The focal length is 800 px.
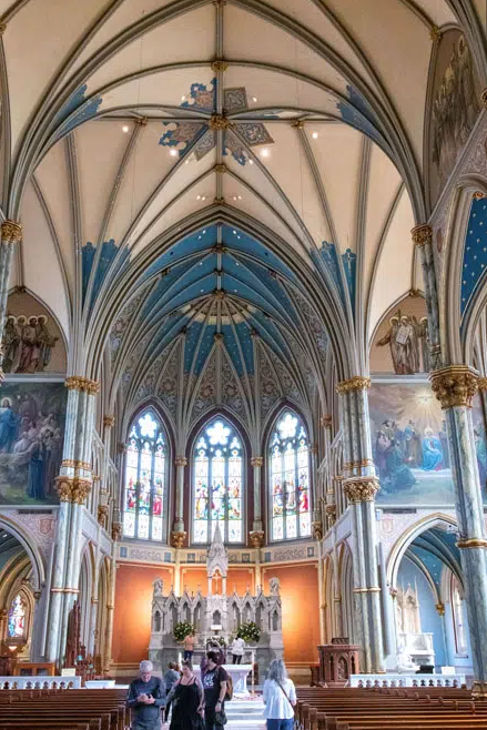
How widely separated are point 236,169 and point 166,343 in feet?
47.8

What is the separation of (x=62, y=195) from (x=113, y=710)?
16.8 m

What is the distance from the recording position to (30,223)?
81.1ft

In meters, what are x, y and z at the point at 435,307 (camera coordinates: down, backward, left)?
(-1.21, -16.75, -4.05)

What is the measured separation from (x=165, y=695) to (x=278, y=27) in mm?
15322

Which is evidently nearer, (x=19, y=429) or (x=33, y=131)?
(x=33, y=131)

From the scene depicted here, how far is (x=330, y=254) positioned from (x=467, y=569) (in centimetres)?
1276

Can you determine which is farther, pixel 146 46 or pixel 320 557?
pixel 320 557

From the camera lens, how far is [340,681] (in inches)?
861

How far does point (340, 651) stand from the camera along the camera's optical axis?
2250cm

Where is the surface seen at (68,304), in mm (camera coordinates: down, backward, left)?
(-1976, -25854, 5710)

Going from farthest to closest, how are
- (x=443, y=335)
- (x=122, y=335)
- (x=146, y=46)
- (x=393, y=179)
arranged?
(x=122, y=335), (x=393, y=179), (x=146, y=46), (x=443, y=335)

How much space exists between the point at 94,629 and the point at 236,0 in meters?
23.2

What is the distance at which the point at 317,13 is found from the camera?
1831cm

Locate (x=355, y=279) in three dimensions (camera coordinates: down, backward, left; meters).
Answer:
(-2.74, -25.25, -3.57)

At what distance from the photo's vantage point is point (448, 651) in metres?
31.5

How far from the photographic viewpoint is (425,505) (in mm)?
25132

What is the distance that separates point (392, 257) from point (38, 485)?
13453 millimetres

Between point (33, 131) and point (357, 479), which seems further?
point (357, 479)

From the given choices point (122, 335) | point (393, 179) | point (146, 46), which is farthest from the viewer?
point (122, 335)

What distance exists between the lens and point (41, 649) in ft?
76.0

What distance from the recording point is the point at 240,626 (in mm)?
32199

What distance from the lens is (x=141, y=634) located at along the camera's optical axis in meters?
36.3
